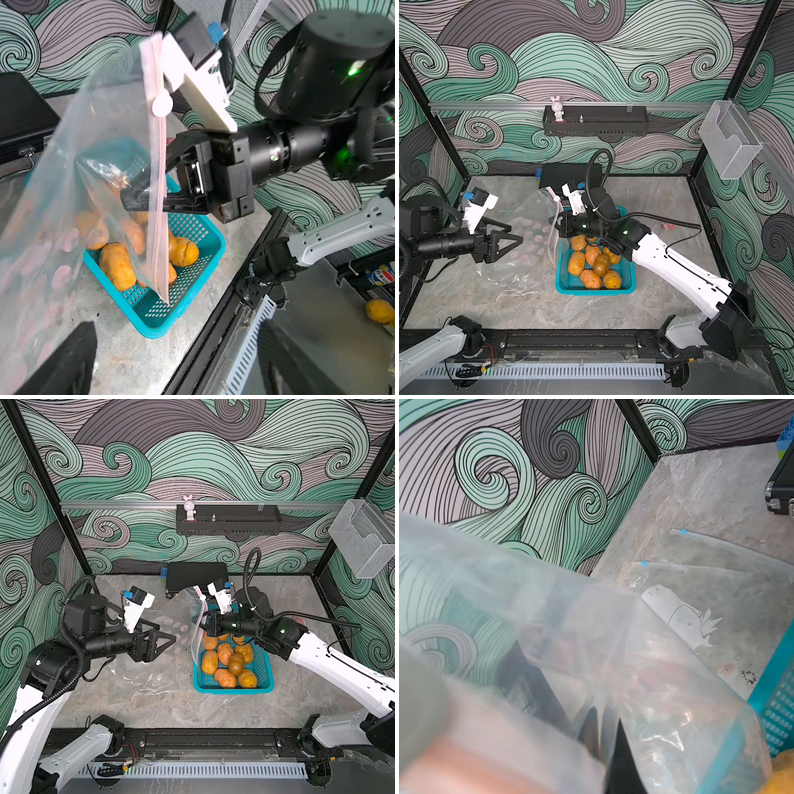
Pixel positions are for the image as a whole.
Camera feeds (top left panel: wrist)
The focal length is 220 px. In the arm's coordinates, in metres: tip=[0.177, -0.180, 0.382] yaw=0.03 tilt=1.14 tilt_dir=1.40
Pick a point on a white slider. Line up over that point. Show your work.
White slider: pixel (162, 103)
Where the gripper would land: (89, 363)
Offset right in the image ~ -0.017 m (measured in the arm's xy plane; from this camera angle, the point appears right of the landing spot)
Offset up in the image ~ 0.120 m
Image right, in the arm's axes = (cos(yaw), sin(yaw)) = (cos(0.03), sin(0.03)) = (1.000, 0.030)
Image up, in the arm's axes = (-sin(yaw), cos(yaw)) = (-0.030, 1.000)
Move = offset right * image right + offset up * image up = -0.017 * (1.000, 0.030) + 0.120 * (-0.030, 1.000) = (-0.021, 0.119) m
Goal = tip + move = (0.177, -0.180) + (-0.021, 0.119) = (0.156, -0.061) m
Length of the move = sqrt((-0.021)**2 + 0.119**2) = 0.121 m
Lined up already (within 0.02 m)? 0.121 >= 0.02, so no
